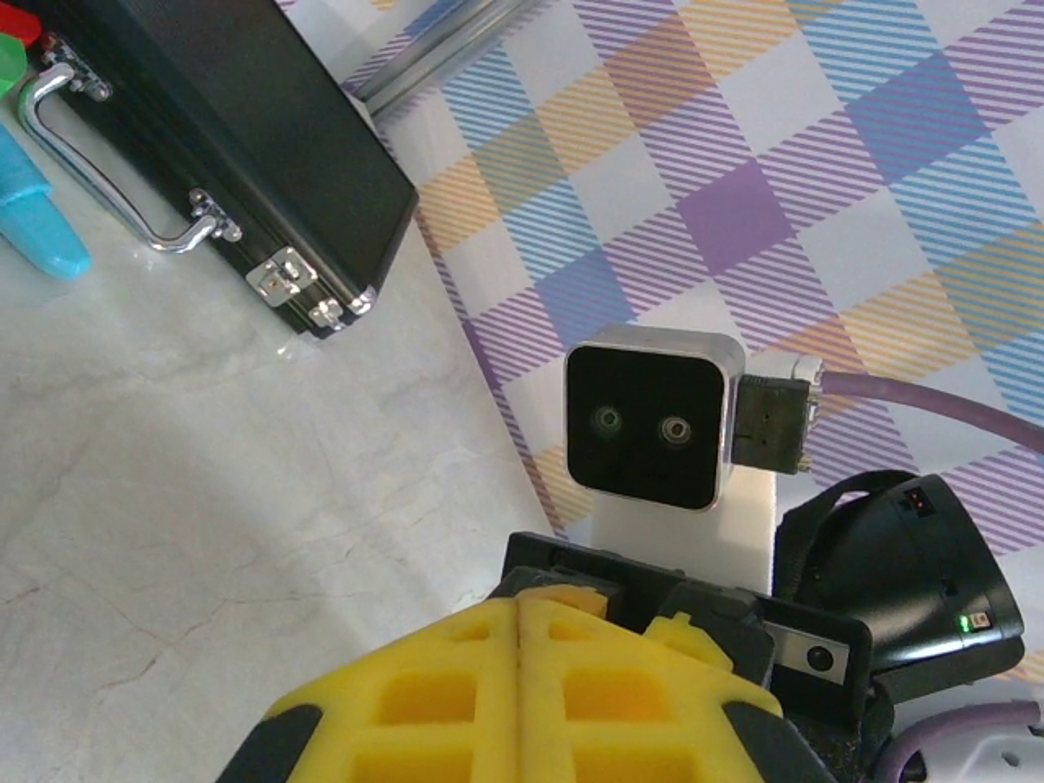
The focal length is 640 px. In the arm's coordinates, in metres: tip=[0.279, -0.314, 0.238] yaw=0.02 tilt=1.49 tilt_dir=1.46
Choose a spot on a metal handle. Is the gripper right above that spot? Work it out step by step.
Metal handle: pixel (115, 180)
Where the gripper would land: left of the picture
Offset right in the picture ≈ -0.105 m (measured in the arm's xy plane; from this camera angle, the point appears right of the landing spot)
Offset up in the picture ≈ 0.306 m
Picture right, in the arm's axes = (cos(yaw), sin(yaw)) = (cos(0.02), sin(0.02)) = (1.000, 0.020)
Picture up, in the arm's axes = (-sin(yaw), cos(yaw)) = (-0.020, 1.000)
Move = offset right · picture right + offset up · picture up = -0.105 · (1.000, 0.020) + 0.306 · (-0.020, 1.000) = (-0.111, 0.304) m
Goal = tip + move = (0.279, -0.314) + (-0.111, 0.304) = (0.168, -0.010) m
Distance to move = √((-0.111)² + 0.304²) = 0.324 m
Lined up (within 0.02 m)? 0.324 ≥ 0.02, so no
